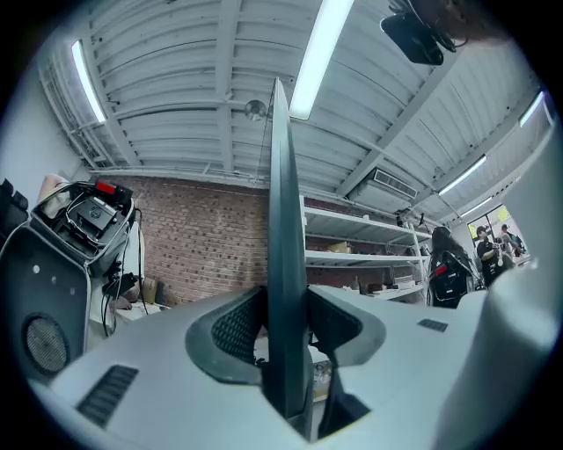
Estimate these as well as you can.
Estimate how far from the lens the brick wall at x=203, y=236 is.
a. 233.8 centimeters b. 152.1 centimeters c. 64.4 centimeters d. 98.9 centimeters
b.
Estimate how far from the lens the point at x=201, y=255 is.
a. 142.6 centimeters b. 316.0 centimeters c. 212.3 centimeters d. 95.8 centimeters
a.
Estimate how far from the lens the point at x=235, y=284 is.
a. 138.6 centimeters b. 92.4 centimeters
a.
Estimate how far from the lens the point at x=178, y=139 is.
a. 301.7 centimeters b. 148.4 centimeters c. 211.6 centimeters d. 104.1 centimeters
b.
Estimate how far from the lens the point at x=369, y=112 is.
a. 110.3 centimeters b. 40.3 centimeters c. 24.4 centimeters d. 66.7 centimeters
a.
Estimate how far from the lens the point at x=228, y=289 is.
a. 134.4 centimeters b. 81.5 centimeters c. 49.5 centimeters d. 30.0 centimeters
a.
